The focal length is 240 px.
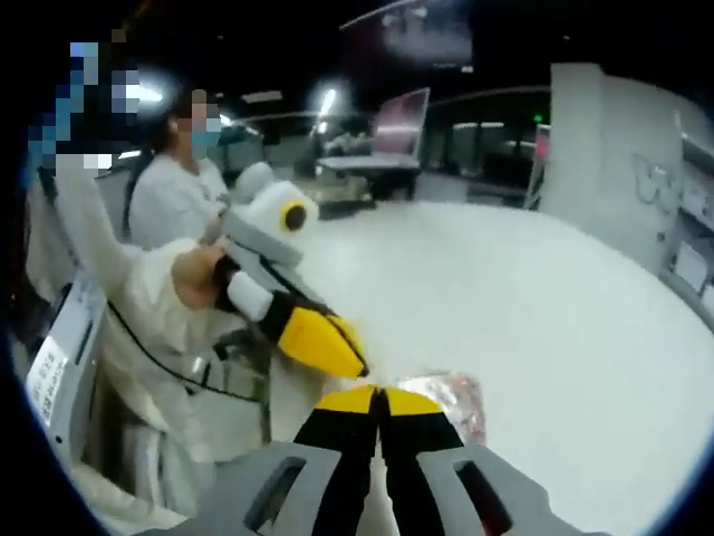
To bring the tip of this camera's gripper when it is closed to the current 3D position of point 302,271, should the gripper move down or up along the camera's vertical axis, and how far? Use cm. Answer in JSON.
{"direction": "up", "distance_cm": 6.4}

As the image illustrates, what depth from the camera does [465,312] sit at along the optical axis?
26.6cm

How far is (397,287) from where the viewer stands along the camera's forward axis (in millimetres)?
308

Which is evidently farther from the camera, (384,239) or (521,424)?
(384,239)

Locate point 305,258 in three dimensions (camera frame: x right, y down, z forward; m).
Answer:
(-0.108, -0.031, 0.371)

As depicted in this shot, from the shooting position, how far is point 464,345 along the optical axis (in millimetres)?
218

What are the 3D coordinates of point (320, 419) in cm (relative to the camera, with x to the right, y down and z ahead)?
(-1.9, 5.3, 7.6)

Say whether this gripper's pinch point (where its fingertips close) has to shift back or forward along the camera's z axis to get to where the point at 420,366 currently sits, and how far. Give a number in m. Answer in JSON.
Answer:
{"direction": "forward", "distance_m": 0.068}

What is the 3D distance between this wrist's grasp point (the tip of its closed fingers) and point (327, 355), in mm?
39

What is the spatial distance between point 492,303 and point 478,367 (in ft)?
0.398

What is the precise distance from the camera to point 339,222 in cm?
54.3

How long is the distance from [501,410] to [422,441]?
0.135m

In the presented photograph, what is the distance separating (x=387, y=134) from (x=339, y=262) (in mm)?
536

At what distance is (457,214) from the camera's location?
69.1 cm

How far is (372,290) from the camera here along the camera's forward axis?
0.300 meters

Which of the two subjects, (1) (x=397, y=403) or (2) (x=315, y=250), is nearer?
(1) (x=397, y=403)

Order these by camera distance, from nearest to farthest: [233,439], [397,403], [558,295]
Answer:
[397,403], [233,439], [558,295]

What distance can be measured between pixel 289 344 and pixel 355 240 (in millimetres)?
328

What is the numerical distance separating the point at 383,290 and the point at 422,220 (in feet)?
1.179

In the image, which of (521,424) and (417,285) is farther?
(417,285)

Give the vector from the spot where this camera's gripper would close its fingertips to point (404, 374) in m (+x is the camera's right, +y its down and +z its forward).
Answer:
(0.017, 0.027, 0.061)

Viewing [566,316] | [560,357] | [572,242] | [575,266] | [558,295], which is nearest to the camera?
[560,357]

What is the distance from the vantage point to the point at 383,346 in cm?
21.7

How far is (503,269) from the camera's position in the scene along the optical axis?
373 millimetres

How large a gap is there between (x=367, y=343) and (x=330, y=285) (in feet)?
0.368

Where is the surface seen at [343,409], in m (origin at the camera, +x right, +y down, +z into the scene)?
(-0.012, 0.053, 0.085)

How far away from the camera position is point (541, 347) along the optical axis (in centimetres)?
20.8
